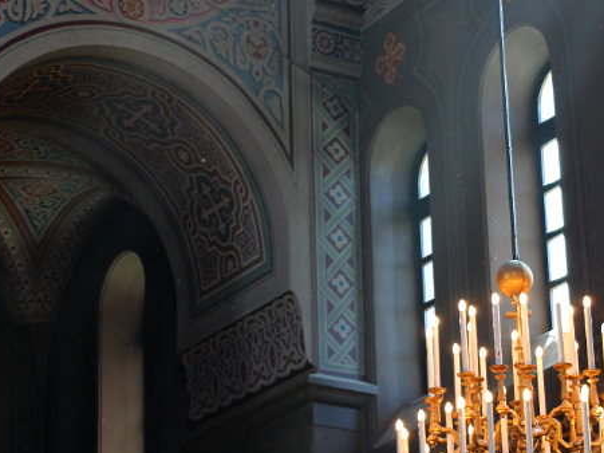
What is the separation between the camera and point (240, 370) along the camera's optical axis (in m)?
9.86

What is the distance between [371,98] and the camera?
9.99 m

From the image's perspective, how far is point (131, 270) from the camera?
40.8ft

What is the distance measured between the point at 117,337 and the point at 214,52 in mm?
3365

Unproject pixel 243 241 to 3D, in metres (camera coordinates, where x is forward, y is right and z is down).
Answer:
(9.93, -0.36, 0.09)

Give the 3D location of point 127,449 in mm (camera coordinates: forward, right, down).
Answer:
(12063, -1298, 1662)

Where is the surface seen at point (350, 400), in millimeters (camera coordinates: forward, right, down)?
(9398, 280, 1008)

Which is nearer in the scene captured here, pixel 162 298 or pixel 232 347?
pixel 232 347

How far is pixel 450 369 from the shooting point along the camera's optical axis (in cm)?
919

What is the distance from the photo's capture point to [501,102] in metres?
9.02

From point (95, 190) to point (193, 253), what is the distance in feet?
6.68

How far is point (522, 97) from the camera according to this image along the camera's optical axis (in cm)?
903

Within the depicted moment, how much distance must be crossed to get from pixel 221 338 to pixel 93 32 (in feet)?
6.79

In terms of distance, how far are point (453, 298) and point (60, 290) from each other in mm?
4784

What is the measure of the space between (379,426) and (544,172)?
1790 millimetres

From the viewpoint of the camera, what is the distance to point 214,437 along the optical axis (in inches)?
397

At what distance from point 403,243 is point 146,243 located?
2.79 m

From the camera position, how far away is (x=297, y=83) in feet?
32.5

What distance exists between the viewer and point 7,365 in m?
12.8
